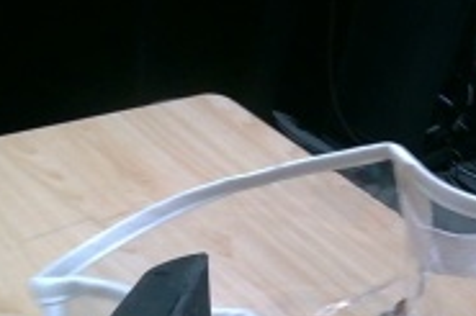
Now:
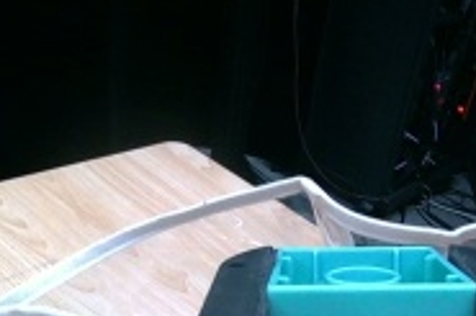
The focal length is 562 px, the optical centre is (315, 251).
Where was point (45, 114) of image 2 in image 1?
[71, 59]
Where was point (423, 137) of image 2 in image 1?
[456, 100]
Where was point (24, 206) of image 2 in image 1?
[59, 157]
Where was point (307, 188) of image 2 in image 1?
[396, 155]
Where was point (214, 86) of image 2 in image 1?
[245, 36]
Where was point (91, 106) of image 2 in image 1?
[118, 53]
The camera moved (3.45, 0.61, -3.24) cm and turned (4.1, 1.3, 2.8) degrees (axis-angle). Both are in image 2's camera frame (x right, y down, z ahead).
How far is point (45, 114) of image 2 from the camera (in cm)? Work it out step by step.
In image 1: (71, 59)
Lens distortion: small
With the camera's turn undone = (71, 59) rotated by (-4.1, -1.3, -2.8) degrees = (53, 113)
Parallax in x = 53 - 45 = 8 px, too small to triangulate
Estimated depth ≈ 141.6 cm
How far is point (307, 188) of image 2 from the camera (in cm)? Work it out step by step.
In image 1: (396, 155)
Lens distortion: small
With the camera's turn undone = (396, 155) rotated by (-4.1, -1.3, -2.8) degrees = (379, 193)
Parallax in x = 379 - 307 = 72 px
Pixels from centre = 379 - 315 = 64 px
Depth = (focal length * move right - pixels from centre * move ahead) / parallax = (562 * 3.45 - 64 * (-3.24)) / 72 = (1938.9 - (-207.36)) / 72 = 2146.26 / 72 = 29.8 cm
